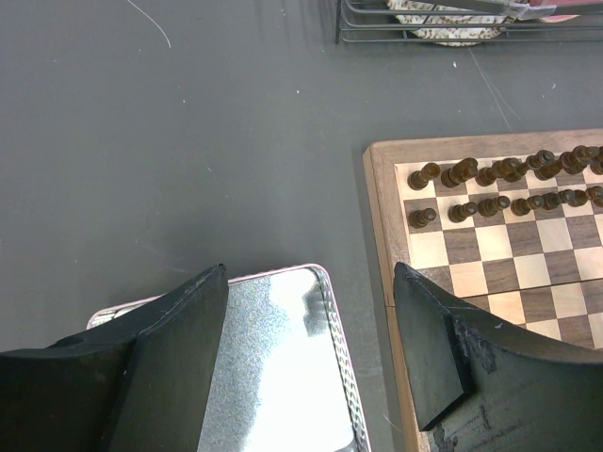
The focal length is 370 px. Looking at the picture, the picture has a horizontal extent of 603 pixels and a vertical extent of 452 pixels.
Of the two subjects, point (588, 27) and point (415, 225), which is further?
point (588, 27)

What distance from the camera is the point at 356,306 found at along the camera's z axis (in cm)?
31.9

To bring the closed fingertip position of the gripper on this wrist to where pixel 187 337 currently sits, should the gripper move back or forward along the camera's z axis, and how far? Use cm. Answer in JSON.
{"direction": "back", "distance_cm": 4.6}

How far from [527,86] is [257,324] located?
36.6cm

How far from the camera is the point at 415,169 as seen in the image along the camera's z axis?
0.323 metres

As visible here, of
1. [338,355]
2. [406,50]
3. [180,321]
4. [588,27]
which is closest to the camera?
[180,321]

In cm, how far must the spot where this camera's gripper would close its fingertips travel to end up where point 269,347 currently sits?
17.5

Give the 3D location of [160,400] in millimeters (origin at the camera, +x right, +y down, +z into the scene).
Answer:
(-34, 41, 85)

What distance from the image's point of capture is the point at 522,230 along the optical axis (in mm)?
326

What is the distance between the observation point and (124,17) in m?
0.339

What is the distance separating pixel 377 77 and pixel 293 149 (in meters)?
0.115

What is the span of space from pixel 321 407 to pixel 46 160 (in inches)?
12.14

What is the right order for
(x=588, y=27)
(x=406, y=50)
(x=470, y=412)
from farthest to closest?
(x=588, y=27) > (x=406, y=50) > (x=470, y=412)

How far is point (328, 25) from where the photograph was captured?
36.6cm

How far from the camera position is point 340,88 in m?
0.355

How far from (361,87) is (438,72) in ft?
0.280

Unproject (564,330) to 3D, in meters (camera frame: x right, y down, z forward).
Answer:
(0.224, 0.090, 0.315)

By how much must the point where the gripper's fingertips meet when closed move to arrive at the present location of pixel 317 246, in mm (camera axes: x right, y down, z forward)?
(9, -2, 175)

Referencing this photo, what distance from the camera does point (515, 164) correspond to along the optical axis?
0.979ft

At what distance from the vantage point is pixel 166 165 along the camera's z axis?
0.319 meters

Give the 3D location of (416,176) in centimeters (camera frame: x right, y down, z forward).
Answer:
(9.3, -4.2, 30.9)

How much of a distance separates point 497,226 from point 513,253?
0.027 meters

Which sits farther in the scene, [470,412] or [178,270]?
[178,270]

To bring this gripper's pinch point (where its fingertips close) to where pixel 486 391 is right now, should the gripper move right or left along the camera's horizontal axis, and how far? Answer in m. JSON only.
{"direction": "right", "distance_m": 0.033}

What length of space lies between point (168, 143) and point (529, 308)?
0.346 meters

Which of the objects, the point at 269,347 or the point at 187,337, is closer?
the point at 187,337

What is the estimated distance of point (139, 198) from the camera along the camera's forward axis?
31.1 cm
